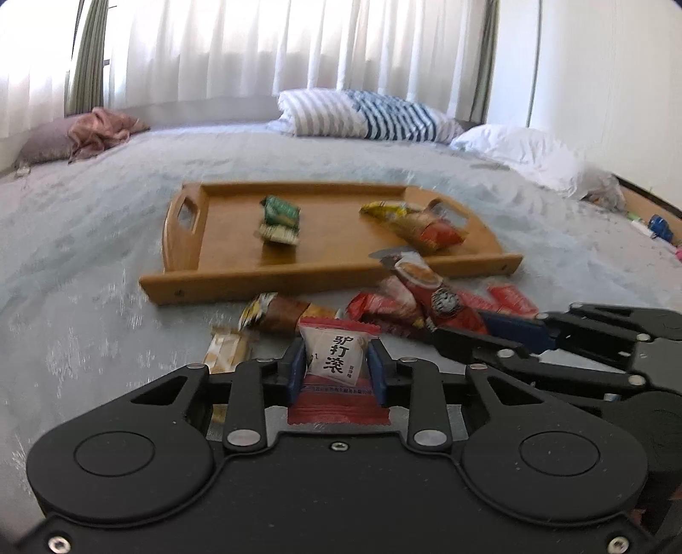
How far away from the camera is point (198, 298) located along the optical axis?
8.90 inches

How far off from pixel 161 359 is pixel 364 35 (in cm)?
186.3

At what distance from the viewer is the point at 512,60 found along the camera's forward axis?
130.9 centimetres

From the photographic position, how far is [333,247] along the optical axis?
1.069 feet

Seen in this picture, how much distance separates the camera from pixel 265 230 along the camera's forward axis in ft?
1.022

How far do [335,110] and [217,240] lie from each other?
3.582 ft

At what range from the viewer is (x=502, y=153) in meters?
1.192

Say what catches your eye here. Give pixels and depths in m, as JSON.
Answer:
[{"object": "white-and-red sachet", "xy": [337, 358], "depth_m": 0.138}]

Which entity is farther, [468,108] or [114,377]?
[468,108]

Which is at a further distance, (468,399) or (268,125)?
(268,125)

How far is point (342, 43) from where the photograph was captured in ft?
4.646

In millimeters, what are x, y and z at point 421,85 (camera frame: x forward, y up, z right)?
(1639, 1097, 486)

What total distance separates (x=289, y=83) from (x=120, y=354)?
1.683 meters

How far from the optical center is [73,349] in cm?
15.8

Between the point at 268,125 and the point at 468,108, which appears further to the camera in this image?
the point at 468,108

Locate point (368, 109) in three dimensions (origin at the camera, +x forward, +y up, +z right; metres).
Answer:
(1.285, 0.708, 0.124)

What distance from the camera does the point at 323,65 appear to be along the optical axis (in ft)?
4.825

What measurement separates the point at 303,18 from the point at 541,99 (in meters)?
1.300
